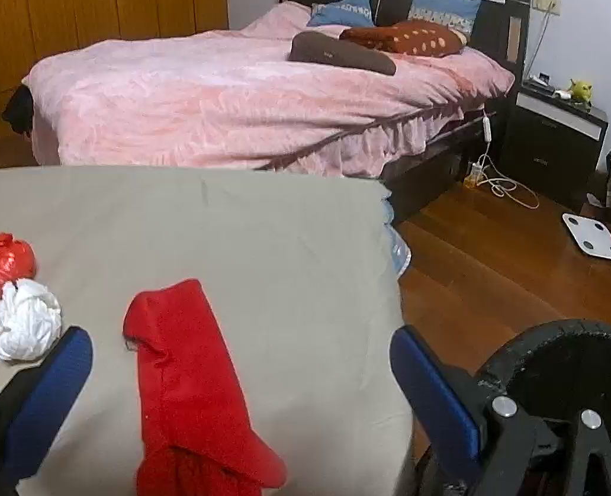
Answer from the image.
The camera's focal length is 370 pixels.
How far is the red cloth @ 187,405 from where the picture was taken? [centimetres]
17.5 cm
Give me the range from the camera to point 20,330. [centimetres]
16.5 cm
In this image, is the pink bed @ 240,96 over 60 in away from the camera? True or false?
false
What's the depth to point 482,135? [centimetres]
143.1 cm
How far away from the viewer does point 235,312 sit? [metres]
0.244 m
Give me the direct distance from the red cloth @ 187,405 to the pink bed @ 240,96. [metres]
0.637 m
